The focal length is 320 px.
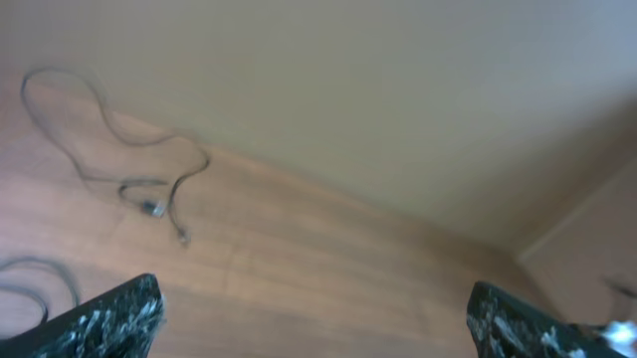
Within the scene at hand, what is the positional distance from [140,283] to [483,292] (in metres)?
0.093

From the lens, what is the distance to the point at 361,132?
2.471 feet

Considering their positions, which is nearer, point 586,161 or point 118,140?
point 118,140

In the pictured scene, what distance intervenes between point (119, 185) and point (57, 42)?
0.319 m

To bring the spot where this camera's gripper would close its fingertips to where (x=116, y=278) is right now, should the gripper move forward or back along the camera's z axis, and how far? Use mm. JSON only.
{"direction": "forward", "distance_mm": 290}

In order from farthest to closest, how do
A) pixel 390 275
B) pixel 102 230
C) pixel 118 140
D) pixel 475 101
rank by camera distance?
pixel 475 101 > pixel 390 275 > pixel 118 140 > pixel 102 230

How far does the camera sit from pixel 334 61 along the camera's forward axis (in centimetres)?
65.4

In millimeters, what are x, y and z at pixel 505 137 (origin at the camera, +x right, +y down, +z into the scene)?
(464, -106, 801)

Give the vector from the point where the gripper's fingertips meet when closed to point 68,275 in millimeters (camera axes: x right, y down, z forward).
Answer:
(-283, 75, 266)

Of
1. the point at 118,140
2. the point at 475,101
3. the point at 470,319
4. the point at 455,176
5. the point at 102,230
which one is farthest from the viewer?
the point at 455,176

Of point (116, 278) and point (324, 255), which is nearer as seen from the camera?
point (116, 278)

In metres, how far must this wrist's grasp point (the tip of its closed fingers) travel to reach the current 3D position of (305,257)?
0.489

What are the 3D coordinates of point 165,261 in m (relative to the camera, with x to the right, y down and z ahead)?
(-0.208, 0.110, 0.435)

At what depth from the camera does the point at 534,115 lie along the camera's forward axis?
0.775m

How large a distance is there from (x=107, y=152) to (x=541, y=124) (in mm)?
948

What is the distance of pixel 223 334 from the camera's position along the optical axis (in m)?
0.394

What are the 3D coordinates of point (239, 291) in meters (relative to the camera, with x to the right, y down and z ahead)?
(-0.112, 0.157, 0.452)

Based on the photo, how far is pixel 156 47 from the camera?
1.982 feet

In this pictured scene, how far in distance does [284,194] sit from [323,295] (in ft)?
0.810

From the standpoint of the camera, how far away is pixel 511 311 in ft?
0.249

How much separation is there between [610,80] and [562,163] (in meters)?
0.224

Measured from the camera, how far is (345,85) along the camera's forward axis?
68.5cm

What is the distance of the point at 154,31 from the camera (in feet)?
1.932

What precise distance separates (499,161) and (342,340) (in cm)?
63.9

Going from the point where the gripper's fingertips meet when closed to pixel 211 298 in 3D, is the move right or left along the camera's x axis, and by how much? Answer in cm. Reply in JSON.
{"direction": "left", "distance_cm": 14.1}

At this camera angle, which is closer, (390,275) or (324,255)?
(324,255)

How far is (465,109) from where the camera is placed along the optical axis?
748 millimetres
